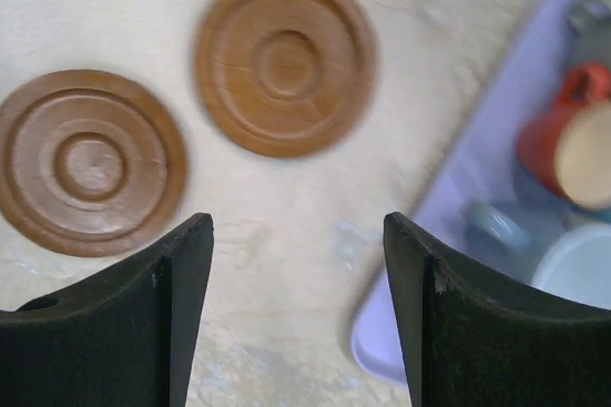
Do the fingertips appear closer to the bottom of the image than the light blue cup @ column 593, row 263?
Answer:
No.
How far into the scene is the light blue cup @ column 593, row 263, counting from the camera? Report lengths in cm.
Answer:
Around 25.2 centimeters.
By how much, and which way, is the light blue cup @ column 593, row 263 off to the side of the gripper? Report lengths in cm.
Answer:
17.2 centimeters to the right.
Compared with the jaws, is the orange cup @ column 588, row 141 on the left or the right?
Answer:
Right.
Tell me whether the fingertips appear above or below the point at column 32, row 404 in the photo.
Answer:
Above.
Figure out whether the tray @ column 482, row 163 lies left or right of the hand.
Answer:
Right.
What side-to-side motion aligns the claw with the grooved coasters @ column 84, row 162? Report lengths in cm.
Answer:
12.4 centimeters to the left.
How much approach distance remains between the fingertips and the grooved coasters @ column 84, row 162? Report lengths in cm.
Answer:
Around 8.1 centimeters.
